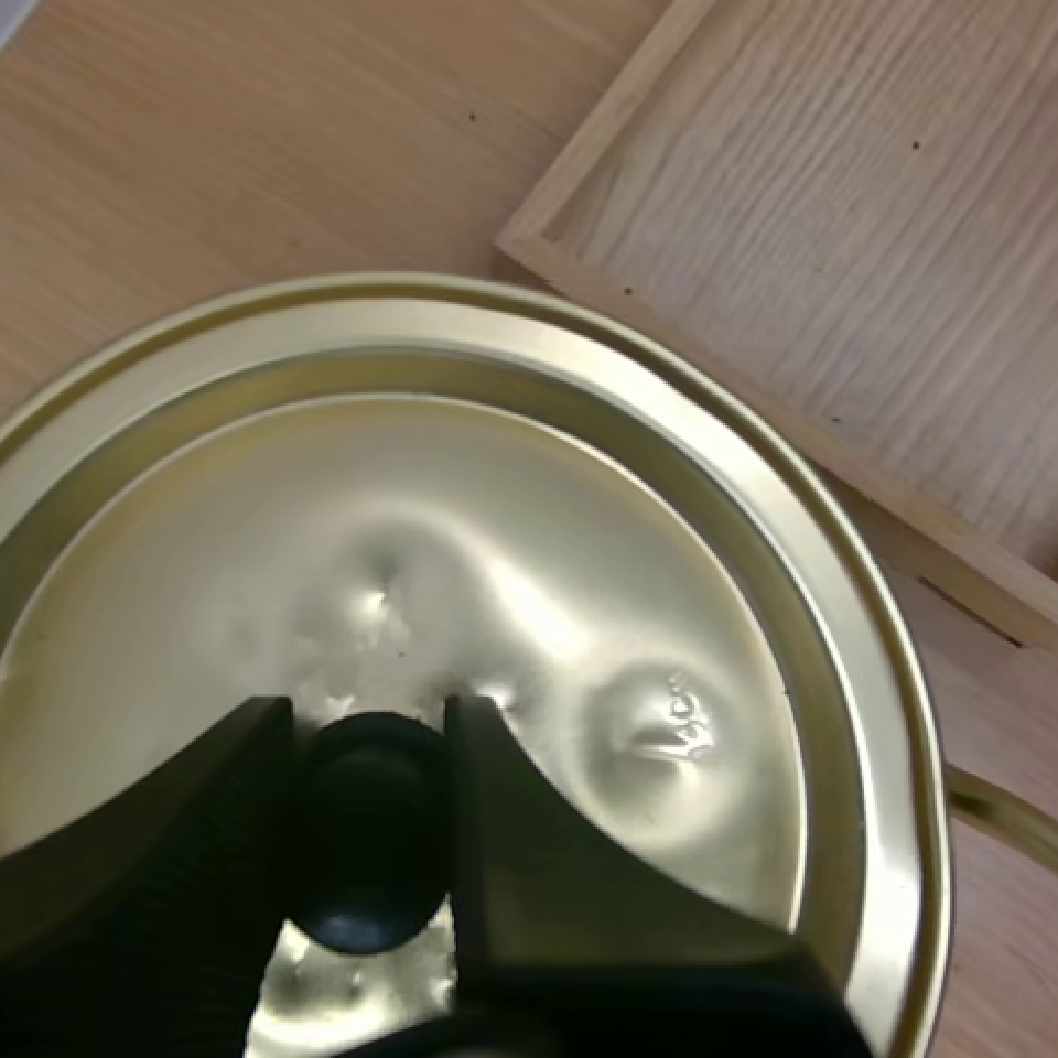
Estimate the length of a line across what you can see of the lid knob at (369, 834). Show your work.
Actual size ≈ 3.2 cm
Endpoints: (369, 713), (369, 955)
Apparent size = 955 - 713 = 242 px
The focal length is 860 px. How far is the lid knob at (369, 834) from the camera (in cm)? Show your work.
Distance = focal length * actual size / apparent size = 860 * 3.2 / 242 = 11.4 cm
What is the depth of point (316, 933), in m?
0.11
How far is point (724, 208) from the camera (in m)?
0.21
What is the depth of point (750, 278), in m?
0.21
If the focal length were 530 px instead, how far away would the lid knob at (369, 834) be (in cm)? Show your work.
Distance = focal length * actual size / apparent size = 530 * 3.2 / 242 = 7.0 cm
